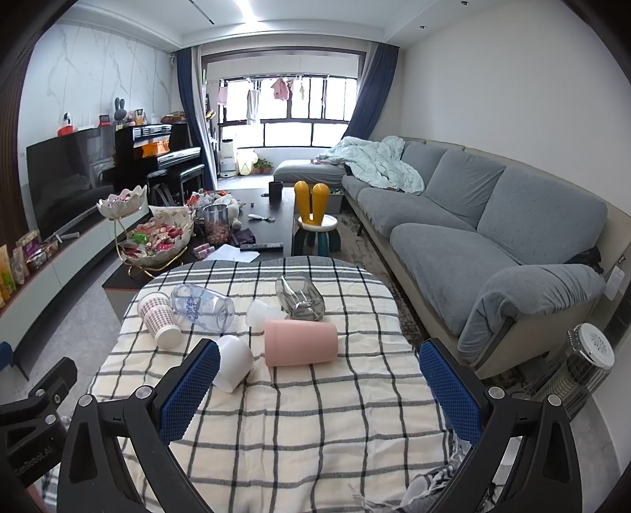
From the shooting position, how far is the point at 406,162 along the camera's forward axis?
2.180 m

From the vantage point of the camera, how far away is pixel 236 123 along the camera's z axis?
12.232 feet

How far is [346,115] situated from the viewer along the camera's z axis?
3.930 meters

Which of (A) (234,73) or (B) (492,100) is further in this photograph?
(A) (234,73)

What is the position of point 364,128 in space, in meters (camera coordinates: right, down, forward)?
(0.636, -1.979, 2.902)

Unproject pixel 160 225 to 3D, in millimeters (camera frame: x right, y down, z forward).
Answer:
(-609, -174, 779)

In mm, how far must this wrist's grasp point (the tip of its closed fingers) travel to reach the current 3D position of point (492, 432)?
99

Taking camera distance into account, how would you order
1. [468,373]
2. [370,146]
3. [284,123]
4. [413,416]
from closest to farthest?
[468,373] → [413,416] → [370,146] → [284,123]

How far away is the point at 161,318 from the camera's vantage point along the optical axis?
13.42 inches

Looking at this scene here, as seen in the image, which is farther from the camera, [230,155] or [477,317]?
[230,155]

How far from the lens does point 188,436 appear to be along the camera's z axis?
0.233 metres

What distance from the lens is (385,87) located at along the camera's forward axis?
2.553 meters

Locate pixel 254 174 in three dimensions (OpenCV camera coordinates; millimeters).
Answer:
(-1230, -1858, 4306)

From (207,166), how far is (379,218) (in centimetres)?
269.2

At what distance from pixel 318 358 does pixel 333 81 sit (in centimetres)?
479.1

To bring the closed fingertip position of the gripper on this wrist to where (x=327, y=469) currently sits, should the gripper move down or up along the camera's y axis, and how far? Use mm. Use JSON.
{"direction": "down", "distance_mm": 199}

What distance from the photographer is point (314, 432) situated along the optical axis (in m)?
0.265

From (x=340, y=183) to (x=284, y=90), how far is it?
226.2cm

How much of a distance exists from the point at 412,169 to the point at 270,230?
1596mm

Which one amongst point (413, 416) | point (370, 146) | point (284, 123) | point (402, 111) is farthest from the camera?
point (284, 123)

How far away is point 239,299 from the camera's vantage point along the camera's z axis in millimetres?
483

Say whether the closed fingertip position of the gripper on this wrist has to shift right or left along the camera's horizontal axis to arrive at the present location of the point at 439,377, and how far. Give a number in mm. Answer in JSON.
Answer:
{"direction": "right", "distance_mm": 49}

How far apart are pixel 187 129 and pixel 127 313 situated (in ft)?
11.233

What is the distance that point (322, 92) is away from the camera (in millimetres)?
3605

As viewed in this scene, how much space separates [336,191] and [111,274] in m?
2.209

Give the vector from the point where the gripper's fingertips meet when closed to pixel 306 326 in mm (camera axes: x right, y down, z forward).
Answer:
(-19, 43, 218)

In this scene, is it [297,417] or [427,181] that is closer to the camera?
[297,417]
